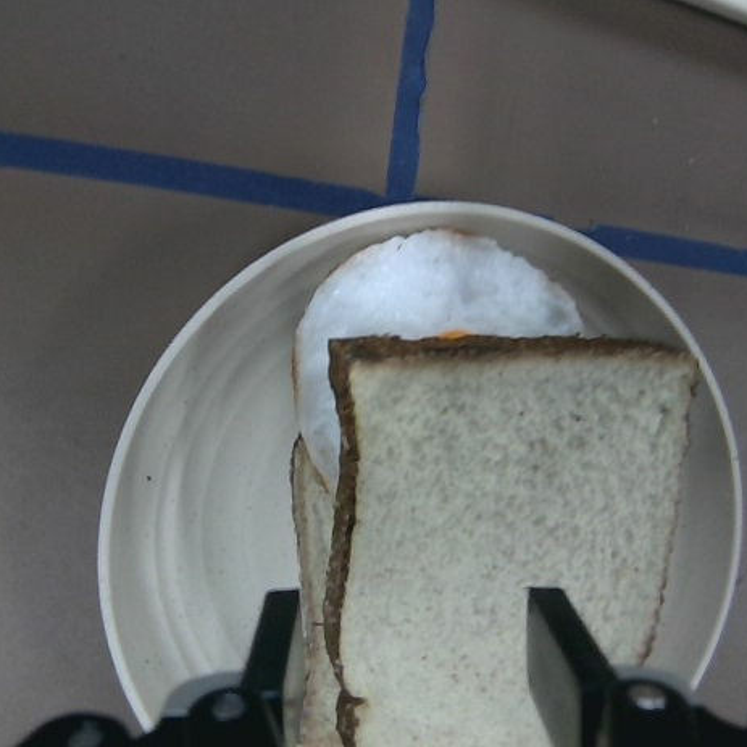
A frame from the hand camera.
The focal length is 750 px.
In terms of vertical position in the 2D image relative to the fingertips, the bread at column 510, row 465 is further up.
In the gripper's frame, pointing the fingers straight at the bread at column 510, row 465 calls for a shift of 1.1in to the right and 1.0in up.
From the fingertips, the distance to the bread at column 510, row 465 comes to 2.3in.
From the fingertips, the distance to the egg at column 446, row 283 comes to 4.0in.
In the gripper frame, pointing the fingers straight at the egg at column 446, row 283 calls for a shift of 0.5in to the right and 2.9in up.
